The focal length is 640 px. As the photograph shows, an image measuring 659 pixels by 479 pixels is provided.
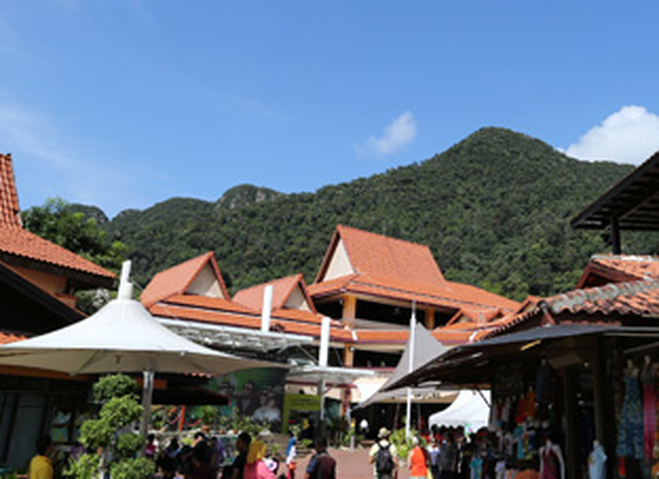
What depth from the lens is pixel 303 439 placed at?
86.5ft

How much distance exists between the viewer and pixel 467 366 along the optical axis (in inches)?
499

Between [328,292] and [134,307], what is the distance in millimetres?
31319

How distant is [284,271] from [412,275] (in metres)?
31.8

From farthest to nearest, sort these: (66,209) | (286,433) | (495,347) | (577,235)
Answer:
(577,235), (66,209), (286,433), (495,347)

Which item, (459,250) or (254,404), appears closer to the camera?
(254,404)

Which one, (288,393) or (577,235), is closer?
(288,393)

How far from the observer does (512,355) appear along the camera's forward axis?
37.1 feet

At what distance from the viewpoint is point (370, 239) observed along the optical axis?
45.9 meters

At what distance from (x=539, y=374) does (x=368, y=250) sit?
111ft

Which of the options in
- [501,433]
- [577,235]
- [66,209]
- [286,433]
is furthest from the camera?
[577,235]

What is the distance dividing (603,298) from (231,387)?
22843 mm

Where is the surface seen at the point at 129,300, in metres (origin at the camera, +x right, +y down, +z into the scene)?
(-2.78, 0.87, 9.77)

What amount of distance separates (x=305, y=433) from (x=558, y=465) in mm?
17564

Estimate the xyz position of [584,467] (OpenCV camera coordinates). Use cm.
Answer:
(443, 395, 1064)

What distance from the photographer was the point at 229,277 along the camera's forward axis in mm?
75239

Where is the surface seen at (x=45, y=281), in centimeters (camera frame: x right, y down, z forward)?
(-796, 119, 1985)

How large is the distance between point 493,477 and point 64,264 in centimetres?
1314

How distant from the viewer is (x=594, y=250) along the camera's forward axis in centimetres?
6634

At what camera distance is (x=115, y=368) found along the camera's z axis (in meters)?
10.1

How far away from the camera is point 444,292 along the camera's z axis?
1735 inches

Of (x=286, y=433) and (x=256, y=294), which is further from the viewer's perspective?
(x=256, y=294)

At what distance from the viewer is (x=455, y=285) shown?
4610 cm
